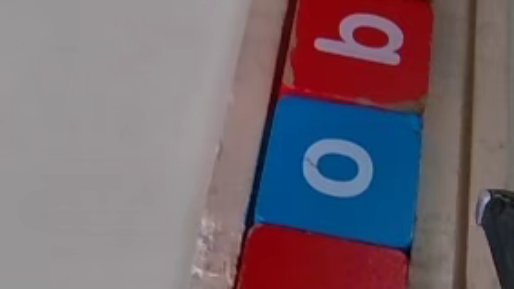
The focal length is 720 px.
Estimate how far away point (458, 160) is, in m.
0.149
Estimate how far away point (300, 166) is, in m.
0.143
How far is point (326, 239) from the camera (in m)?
0.136
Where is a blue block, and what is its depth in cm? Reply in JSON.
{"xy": [340, 166], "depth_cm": 14.3}
